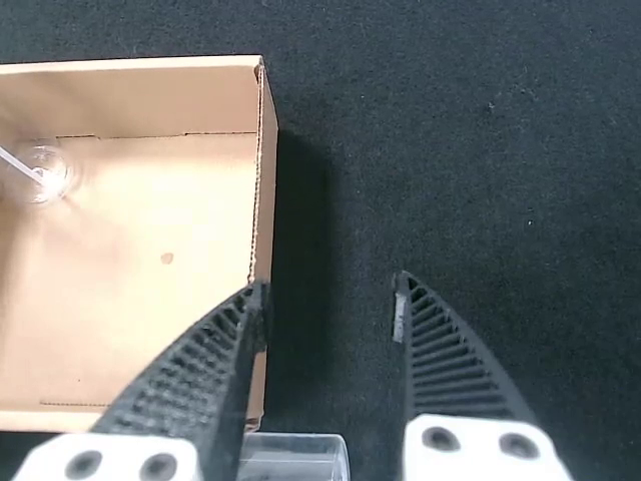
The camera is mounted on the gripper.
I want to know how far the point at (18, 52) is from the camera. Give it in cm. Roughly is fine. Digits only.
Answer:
27
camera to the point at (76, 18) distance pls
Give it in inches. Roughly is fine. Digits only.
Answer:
11
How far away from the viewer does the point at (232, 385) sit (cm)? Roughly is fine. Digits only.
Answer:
10
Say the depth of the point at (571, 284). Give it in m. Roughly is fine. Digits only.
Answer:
0.20
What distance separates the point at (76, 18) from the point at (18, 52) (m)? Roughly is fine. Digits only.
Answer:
0.04
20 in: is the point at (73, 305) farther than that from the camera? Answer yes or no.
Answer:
no
